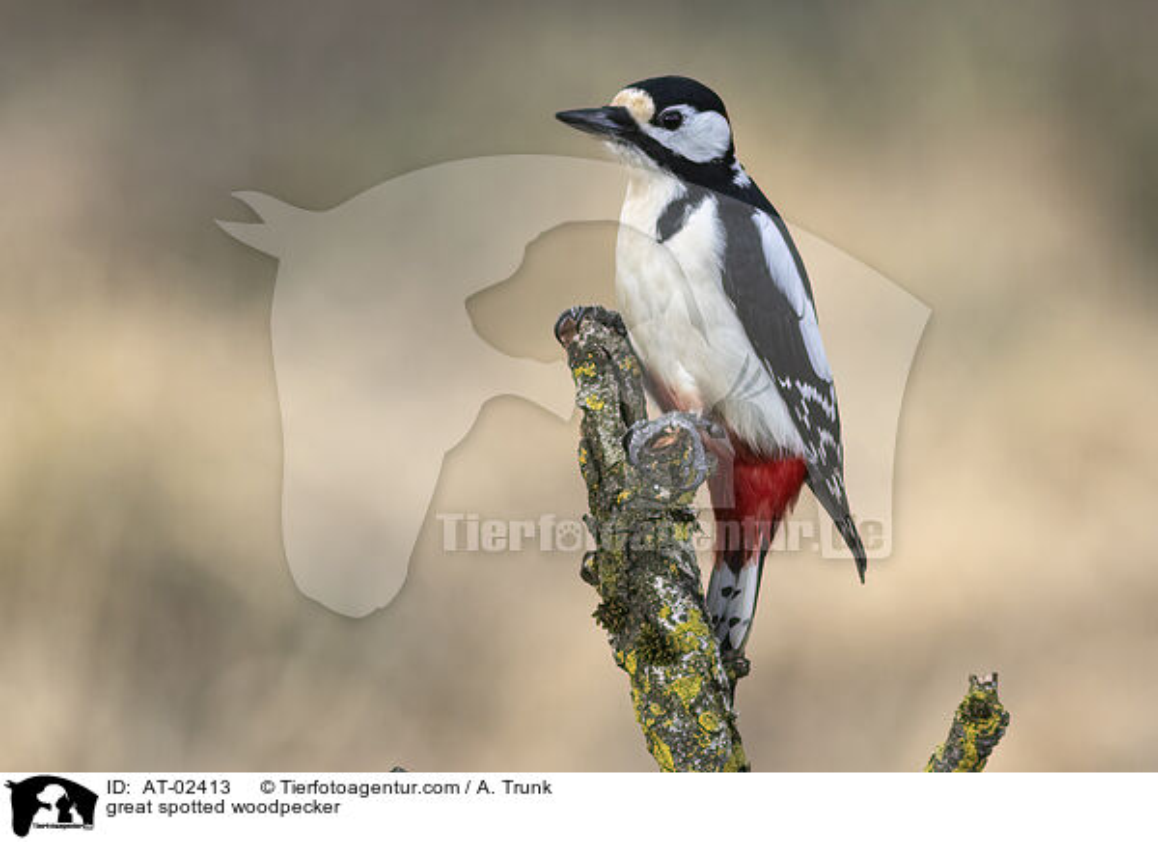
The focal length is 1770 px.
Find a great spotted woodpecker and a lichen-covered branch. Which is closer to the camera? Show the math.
Great spotted woodpecker: pixel (724, 325), depth ≈ 67.2 cm
Lichen-covered branch: pixel (649, 551), depth ≈ 60.3 cm
Depths: 60.3 < 67.2
Closer: lichen-covered branch
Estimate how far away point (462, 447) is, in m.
0.805
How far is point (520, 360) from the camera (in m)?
0.715
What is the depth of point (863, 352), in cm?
75.4
